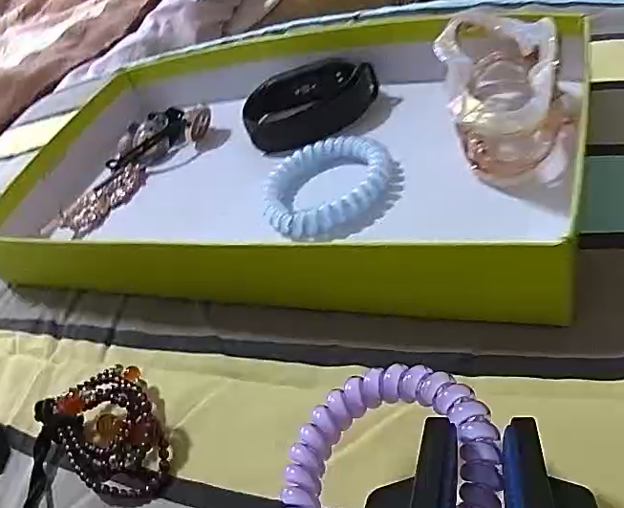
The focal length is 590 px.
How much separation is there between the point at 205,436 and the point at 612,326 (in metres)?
0.126

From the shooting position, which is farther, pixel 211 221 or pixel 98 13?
pixel 98 13

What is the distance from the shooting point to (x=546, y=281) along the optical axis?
14.5cm

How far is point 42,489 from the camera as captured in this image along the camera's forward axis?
7.17 inches

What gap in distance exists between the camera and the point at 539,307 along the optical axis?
0.154 metres

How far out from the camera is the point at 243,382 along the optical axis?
0.184 m

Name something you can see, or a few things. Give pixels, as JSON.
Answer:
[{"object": "purple spiral hair tie", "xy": [374, 442]}]

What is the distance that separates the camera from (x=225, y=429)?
17.4 cm

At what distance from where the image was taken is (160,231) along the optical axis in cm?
25.9

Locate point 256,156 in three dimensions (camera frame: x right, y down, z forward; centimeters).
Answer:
(-2.7, -4.5, 27.5)

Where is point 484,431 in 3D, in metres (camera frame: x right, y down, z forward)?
(0.034, 0.037, 0.113)

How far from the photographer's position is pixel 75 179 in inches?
12.89

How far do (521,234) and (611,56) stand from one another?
0.453ft

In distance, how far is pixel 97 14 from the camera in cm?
102.4

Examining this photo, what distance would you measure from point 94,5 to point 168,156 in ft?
3.496

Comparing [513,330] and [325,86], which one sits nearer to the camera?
[513,330]

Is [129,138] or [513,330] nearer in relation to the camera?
[513,330]

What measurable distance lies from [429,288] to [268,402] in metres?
0.060
